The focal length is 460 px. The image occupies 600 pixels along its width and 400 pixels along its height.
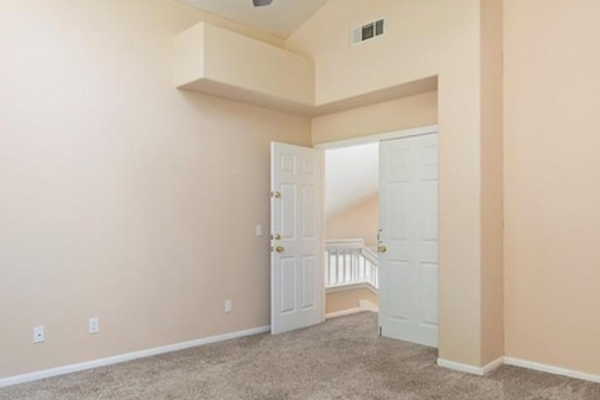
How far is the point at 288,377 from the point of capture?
355 centimetres

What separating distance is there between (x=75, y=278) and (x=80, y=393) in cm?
93

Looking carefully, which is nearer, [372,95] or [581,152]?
[581,152]

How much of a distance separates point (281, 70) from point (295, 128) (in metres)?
0.89

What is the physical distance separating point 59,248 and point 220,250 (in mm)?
1591

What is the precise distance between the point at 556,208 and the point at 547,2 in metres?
1.62

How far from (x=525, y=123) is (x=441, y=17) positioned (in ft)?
3.65

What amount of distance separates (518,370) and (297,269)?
7.47 ft

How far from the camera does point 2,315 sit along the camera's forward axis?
3157mm

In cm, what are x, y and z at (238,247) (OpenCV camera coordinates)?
(-65, 50, 480)

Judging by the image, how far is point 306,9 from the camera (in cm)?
499

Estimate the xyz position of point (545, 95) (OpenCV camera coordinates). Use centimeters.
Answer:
(192, -82, 395)

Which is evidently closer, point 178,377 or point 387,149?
point 178,377

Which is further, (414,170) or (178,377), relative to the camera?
(414,170)

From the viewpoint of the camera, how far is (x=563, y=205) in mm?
3837

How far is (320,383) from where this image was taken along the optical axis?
11.2ft

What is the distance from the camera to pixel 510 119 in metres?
4.12

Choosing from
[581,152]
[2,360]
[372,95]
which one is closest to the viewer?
[2,360]

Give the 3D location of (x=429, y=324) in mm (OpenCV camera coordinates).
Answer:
(1243, 1212, 4630)

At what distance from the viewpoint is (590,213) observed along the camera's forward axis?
3.71 metres

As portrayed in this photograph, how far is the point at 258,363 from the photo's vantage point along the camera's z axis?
12.7ft

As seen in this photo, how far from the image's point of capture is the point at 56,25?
3523 millimetres

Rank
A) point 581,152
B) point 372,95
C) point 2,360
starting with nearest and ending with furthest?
1. point 2,360
2. point 581,152
3. point 372,95
